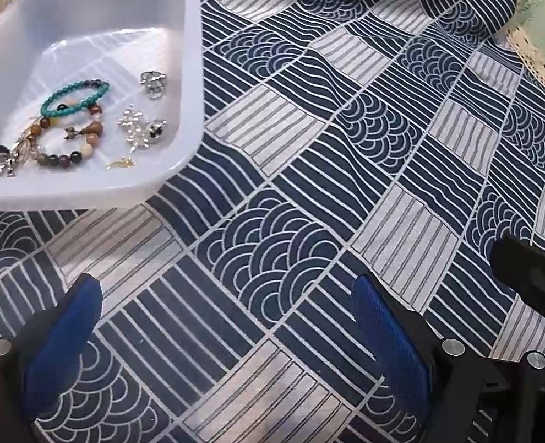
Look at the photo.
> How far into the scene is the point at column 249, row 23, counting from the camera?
Close to 33.0 cm.
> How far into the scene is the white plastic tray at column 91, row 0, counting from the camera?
Close to 27.0 cm.
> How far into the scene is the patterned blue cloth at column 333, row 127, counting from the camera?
Close to 26.6 cm.
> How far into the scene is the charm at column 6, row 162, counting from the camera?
Close to 20.9 cm.
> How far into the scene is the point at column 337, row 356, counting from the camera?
Close to 19.3 cm.
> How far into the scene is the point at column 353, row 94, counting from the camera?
Close to 29.5 cm.
